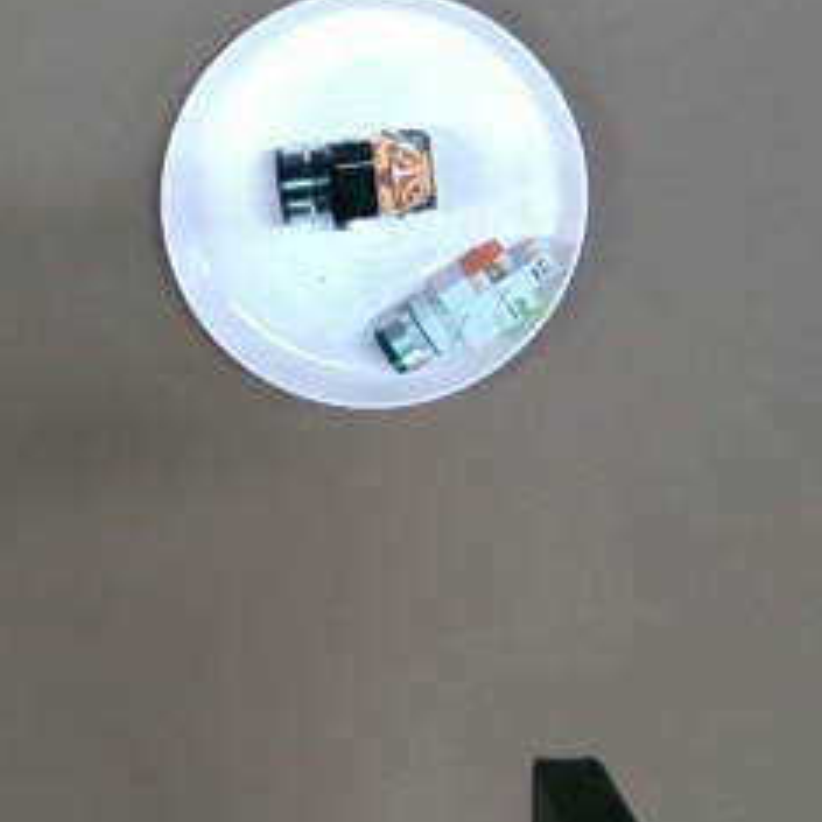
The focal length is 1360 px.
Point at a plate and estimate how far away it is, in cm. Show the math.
Position in the image: (358, 61)
Edge pixels: (162, 197), (585, 197)
Apparent size = 585 − 162 = 423 px
Physical size ≈ 18.4 cm
Depth = focal length × physical size / apparent size = 1360 × 18.4 / 423 = 59.2 cm
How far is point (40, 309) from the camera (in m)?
0.627
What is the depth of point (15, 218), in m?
0.619
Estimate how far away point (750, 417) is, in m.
0.614
